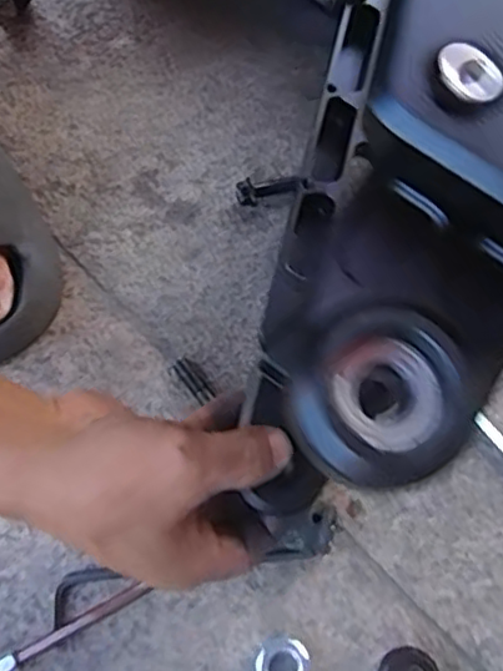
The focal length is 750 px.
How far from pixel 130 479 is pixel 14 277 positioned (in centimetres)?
19.7

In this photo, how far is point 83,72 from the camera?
0.518m

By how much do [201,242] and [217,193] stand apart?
0.118ft

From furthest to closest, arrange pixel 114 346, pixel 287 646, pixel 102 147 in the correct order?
pixel 102 147, pixel 114 346, pixel 287 646

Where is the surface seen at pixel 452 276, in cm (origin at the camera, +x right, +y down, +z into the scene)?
(5.3, -1.6, 19.3)

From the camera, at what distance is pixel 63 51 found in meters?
0.523

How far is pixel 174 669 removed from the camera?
1.298ft

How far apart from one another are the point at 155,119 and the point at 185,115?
0.021 m

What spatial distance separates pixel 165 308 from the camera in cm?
45.8

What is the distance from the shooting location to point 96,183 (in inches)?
19.20

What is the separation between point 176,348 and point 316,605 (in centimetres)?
15.9

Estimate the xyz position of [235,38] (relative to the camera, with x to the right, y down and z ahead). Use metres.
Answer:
(-0.012, -0.217, 0.522)

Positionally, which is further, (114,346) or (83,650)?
(114,346)

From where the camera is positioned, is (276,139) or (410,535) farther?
(276,139)

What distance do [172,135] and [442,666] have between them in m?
0.351

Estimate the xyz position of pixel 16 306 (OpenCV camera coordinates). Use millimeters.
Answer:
(-136, -19, 442)

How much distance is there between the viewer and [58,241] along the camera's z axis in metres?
0.472

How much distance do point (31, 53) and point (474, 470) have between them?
409mm

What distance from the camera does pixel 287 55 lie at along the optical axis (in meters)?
0.514

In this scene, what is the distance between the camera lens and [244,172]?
486mm

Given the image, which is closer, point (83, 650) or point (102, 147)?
point (83, 650)

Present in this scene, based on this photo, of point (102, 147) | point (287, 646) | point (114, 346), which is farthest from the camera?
point (102, 147)

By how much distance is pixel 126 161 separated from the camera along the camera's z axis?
49.1 centimetres
